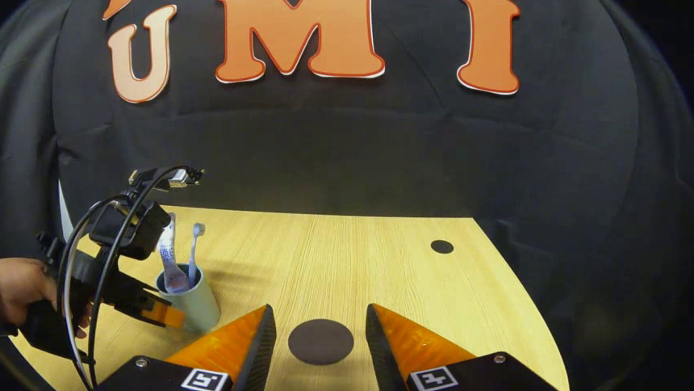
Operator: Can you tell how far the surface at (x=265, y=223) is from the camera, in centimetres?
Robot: 62.3 centimetres.
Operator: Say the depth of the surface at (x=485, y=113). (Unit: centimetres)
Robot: 47.9 centimetres.
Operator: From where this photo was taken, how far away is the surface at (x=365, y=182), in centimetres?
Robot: 60.3 centimetres.
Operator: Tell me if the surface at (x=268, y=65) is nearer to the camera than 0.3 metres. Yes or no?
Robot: No.
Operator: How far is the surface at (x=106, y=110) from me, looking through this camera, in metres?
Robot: 0.502 metres.
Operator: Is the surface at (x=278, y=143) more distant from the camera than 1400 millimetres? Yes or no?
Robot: No.
